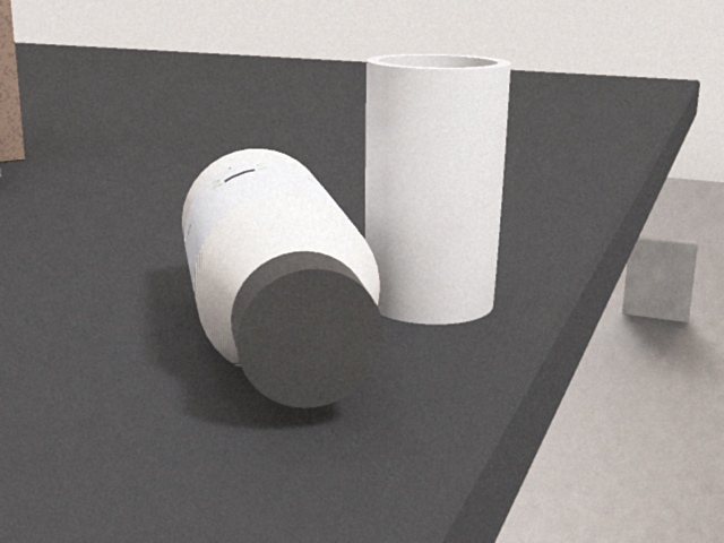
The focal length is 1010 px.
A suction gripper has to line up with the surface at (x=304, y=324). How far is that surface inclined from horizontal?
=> 90°
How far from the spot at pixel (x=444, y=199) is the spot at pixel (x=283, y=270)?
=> 7 cm
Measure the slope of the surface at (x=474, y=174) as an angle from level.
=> 89°
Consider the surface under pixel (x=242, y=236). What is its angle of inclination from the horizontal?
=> 42°
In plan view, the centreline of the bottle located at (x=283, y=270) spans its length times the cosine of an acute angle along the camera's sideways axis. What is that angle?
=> 78°
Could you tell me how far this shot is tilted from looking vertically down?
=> 72°
